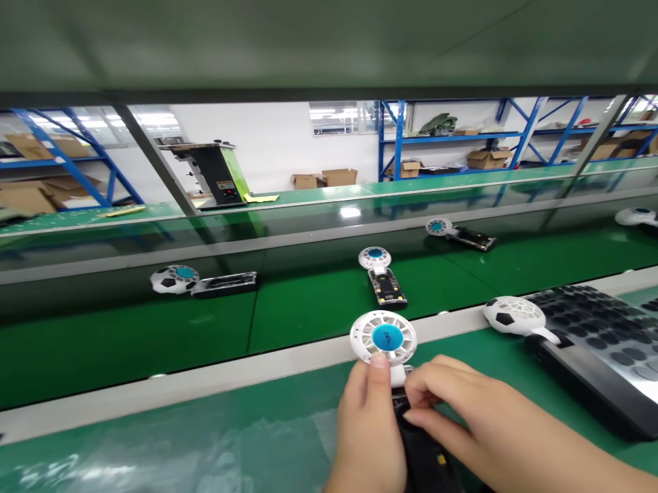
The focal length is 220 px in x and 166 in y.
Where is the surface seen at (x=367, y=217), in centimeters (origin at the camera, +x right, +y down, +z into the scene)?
(78.0, -75.5, 423.2)

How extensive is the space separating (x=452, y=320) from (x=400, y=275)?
0.483 ft

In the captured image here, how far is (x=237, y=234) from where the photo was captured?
3.709 ft

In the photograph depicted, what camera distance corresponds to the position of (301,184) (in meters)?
2.724

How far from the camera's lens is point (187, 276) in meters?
0.392

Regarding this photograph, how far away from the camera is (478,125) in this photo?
2.883 m

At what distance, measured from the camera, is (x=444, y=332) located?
0.277m

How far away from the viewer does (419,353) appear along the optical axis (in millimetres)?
257

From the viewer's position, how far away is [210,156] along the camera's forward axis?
894 mm

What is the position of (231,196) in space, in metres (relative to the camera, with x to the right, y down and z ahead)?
(-0.422, -0.289, 0.994)

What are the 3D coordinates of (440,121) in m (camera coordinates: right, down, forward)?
(1.517, -2.240, 2.793)

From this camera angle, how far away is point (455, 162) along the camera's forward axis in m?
3.171

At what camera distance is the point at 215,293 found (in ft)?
1.339
